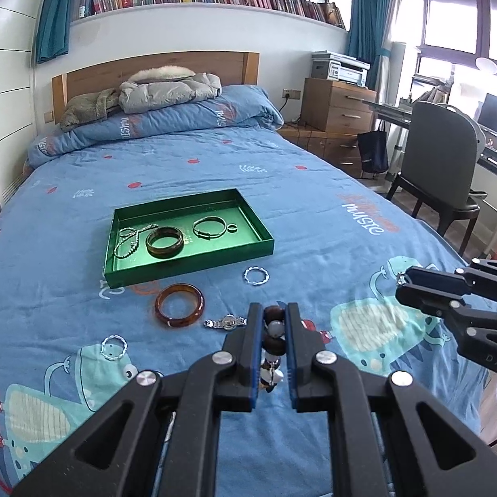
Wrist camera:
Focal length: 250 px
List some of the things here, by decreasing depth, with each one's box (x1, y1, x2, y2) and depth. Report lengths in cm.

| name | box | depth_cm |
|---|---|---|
| wooden drawer cabinet | [324, 139, 361, 178] | 193.4 |
| wooden drawer cabinet | [301, 78, 376, 135] | 163.3 |
| white printer | [311, 51, 370, 87] | 153.0 |
| gray office chair | [387, 102, 483, 255] | 86.0 |
| green tray | [104, 189, 274, 289] | 48.0 |
| silver necklace | [114, 224, 159, 259] | 45.4 |
| brown bangle | [145, 227, 184, 259] | 41.9 |
| brown bangle | [154, 283, 204, 328] | 34.5 |
| silver wristwatch | [204, 314, 247, 331] | 32.6 |

